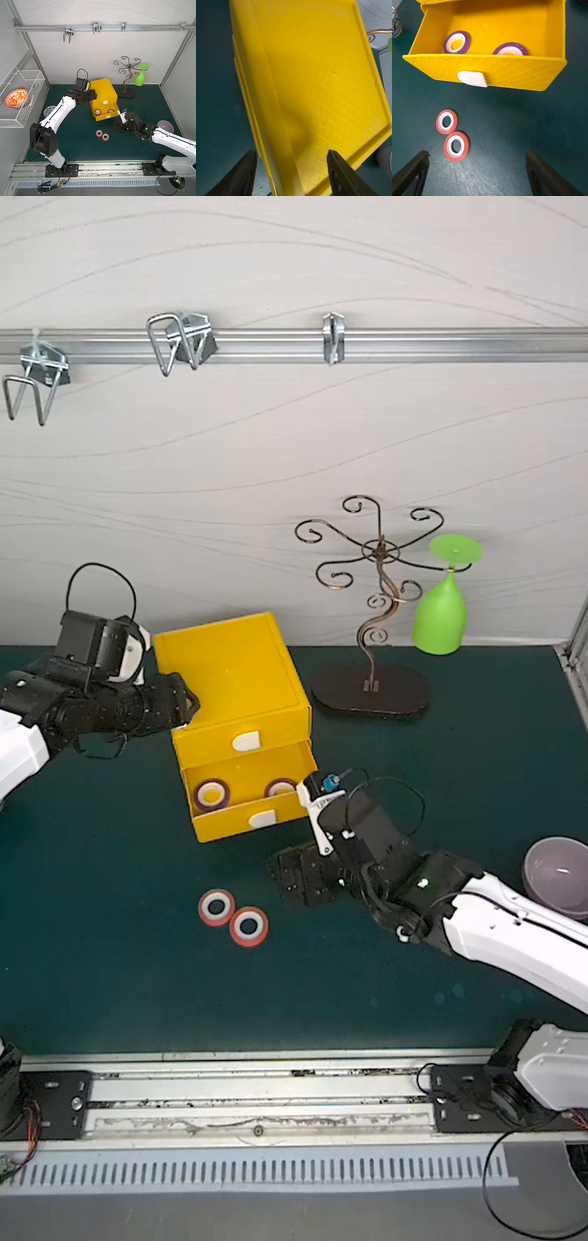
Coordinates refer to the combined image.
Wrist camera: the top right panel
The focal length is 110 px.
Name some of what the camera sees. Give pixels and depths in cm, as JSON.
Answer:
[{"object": "red rolls", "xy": [437, 122], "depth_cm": 24.1}]

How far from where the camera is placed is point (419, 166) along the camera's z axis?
0.077m

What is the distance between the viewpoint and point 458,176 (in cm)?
21.2

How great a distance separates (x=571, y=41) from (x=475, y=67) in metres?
0.249

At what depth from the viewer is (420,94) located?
281 millimetres

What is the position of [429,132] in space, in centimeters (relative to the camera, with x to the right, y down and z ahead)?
(-14.6, 7.8, 24.6)

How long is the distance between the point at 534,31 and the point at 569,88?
0.127 meters

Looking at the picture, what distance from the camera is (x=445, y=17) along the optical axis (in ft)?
0.638

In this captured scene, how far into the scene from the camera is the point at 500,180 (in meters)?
0.204

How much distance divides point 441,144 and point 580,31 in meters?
0.383

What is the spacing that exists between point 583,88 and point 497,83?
0.591 ft

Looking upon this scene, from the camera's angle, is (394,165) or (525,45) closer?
(525,45)

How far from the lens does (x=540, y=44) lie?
17.4cm

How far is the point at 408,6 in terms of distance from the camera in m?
0.422

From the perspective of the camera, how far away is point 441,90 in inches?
10.83

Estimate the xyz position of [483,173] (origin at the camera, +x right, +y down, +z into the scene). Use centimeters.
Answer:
(-1.4, 13.2, 20.9)

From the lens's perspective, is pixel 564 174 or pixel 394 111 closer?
pixel 564 174

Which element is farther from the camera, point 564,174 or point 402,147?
point 402,147
